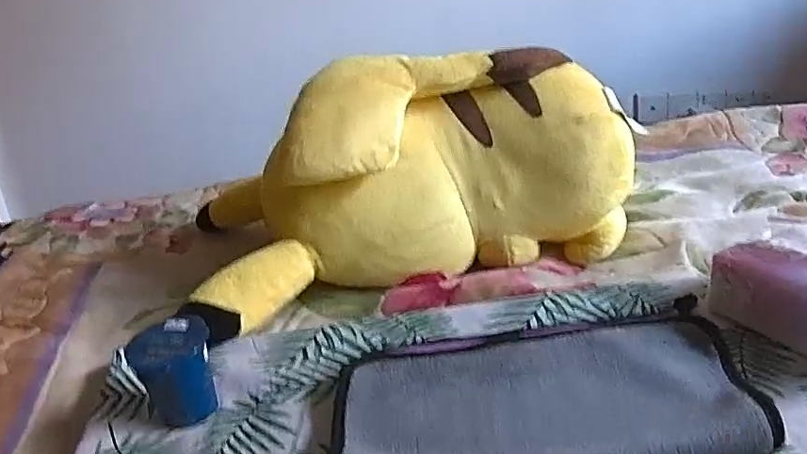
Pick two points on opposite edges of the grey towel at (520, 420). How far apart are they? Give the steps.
True span ≈ 28.6 cm
Endpoints: (333, 443), (758, 393)
Span in pixels = √((758 − 333)² + (443 − 393)²) = 428 px
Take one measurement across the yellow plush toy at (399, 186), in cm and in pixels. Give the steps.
True span ≈ 21.7 cm
Endpoints: (372, 57), (418, 273)
Span in pixels = √((418 − 372)² + (273 − 57)²) = 221 px
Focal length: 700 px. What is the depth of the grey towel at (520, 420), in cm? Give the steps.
Distance = focal length × true span / span in pixels = 700 × 28.6 / 428 = 46.8 cm
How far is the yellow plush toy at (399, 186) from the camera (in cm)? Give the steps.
Distance = focal length × true span / span in pixels = 700 × 21.7 / 221 = 68.7 cm
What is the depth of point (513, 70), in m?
0.662
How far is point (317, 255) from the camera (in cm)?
64.5
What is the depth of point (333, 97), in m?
0.616
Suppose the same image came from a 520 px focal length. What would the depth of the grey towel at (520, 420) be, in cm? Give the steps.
Distance = focal length × true span / span in pixels = 520 × 28.6 / 428 = 34.7 cm
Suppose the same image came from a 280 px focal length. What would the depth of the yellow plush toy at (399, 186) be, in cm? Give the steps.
Distance = focal length × true span / span in pixels = 280 × 21.7 / 221 = 27.5 cm
